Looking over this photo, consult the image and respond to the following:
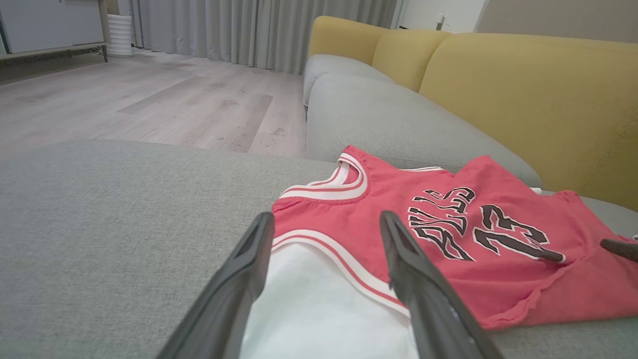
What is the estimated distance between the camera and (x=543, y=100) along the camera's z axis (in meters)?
0.76

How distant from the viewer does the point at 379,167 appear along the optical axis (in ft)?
1.31

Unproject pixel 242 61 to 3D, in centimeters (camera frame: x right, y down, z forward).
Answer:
(-93.7, -144.2, 342.9)

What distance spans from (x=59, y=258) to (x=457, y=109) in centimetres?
131.0

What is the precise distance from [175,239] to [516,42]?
3.947ft

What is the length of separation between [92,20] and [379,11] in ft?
9.23

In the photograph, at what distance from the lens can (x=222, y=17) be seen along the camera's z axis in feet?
10.49

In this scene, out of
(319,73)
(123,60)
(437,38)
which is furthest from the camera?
(123,60)

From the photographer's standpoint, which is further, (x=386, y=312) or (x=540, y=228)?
(x=540, y=228)

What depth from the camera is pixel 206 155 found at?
14.76 inches

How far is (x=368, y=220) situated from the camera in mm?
246

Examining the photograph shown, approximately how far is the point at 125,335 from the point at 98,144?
1.079 ft

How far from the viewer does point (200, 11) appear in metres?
3.15

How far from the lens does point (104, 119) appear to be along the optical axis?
1328 mm

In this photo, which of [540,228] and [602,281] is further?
[540,228]

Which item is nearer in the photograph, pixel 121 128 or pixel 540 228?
pixel 540 228

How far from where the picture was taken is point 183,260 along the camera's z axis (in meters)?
0.19

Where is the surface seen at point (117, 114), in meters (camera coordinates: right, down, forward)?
(-1.031, -0.335, 1.408)

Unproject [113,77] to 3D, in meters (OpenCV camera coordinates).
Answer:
(-1.482, -0.741, 1.993)

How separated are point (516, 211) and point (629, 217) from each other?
33.9 cm

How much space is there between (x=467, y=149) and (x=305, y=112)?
132.4cm

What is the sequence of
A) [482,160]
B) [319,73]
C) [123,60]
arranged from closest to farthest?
1. [482,160]
2. [319,73]
3. [123,60]

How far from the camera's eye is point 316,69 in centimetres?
185.3
